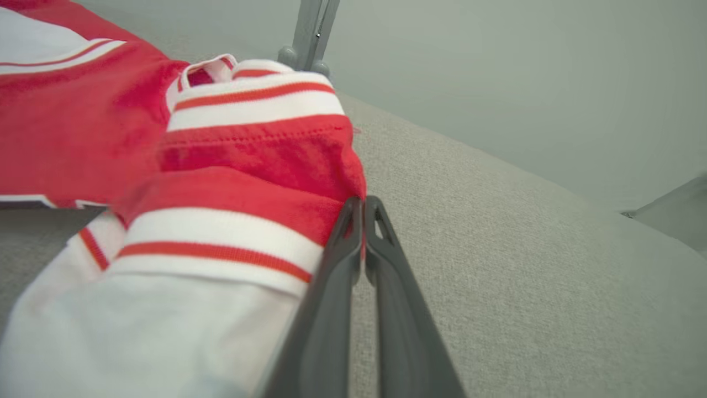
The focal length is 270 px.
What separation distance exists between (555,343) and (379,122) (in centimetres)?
21.4

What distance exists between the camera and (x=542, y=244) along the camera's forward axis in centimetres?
22.6

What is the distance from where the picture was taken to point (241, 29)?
1.688 ft

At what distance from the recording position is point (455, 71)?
52.1 cm

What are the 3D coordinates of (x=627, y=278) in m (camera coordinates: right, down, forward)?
(0.265, 0.086, 0.247)

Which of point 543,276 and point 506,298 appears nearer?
point 506,298

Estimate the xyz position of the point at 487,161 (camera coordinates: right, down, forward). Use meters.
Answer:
(0.147, -0.031, 0.292)

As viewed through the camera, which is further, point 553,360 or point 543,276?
point 543,276

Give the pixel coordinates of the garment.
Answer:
(249, 160)

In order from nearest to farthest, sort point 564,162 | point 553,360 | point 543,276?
point 553,360 < point 543,276 < point 564,162

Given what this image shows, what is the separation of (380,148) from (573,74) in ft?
1.65

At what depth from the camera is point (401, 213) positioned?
18.7 cm

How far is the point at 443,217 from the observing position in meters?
0.20

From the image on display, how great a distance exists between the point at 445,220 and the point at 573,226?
0.17 meters

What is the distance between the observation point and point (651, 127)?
52.7 centimetres

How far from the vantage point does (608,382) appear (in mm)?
162

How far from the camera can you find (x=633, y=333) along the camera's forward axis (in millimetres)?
200

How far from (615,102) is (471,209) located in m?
0.54
